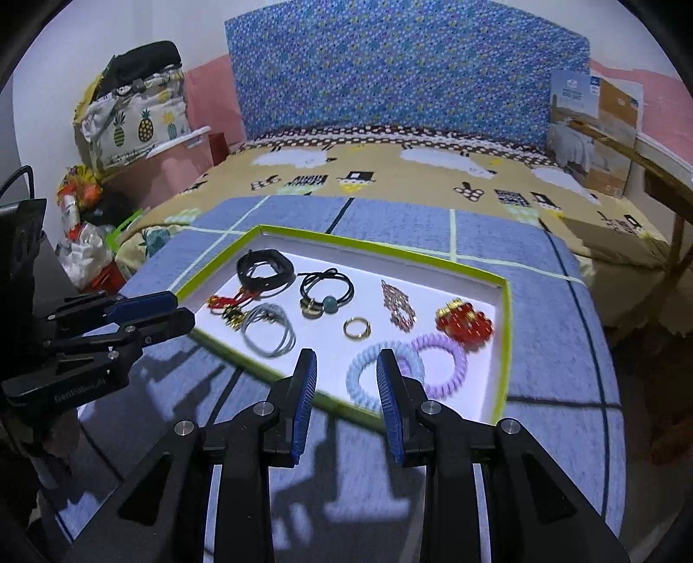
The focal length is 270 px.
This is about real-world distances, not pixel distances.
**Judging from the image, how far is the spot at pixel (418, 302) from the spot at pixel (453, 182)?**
55.1 centimeters

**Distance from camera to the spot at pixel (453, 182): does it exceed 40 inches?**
nope

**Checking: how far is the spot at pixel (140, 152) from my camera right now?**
70.3 centimeters

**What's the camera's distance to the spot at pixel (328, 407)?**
16.2 centimeters

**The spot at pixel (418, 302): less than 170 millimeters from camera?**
nope

